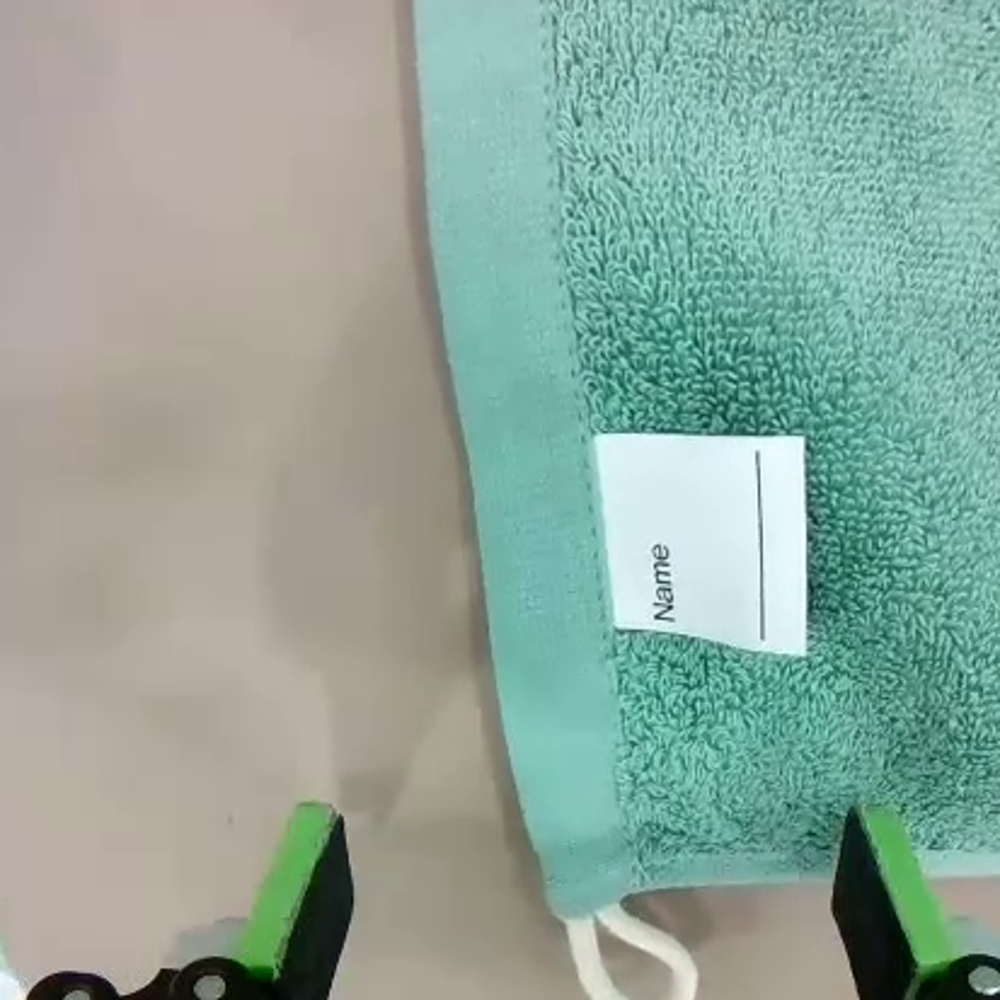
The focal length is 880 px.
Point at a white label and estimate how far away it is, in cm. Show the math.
Pixel: (700, 541)
Edges: (606, 544), (805, 544)
Size in pixels = 805 − 606 = 199 px
Actual size ≈ 3.0 cm
Depth = focal length × actual size ÷ size in pixels = 880 × 3.0 ÷ 199 = 13.3 cm
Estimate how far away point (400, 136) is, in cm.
11.0
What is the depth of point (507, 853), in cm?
15.6
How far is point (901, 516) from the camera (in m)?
0.127
